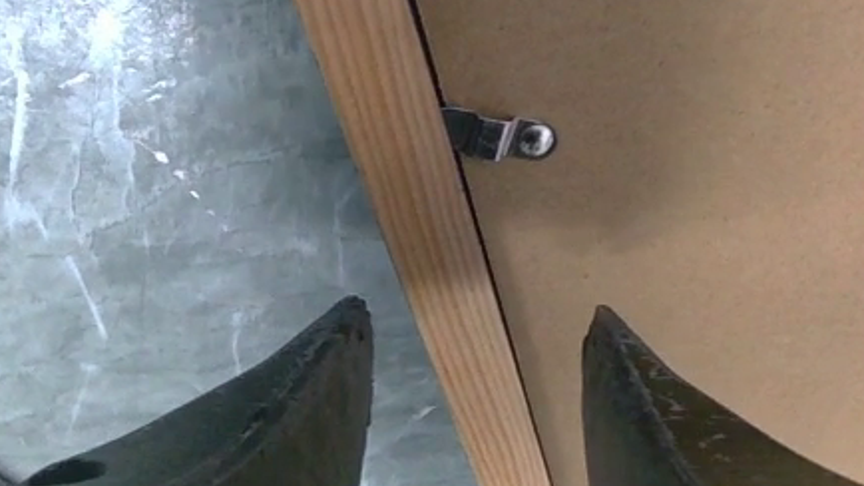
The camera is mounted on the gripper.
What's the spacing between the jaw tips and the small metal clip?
Approximately 3.1 centimeters.
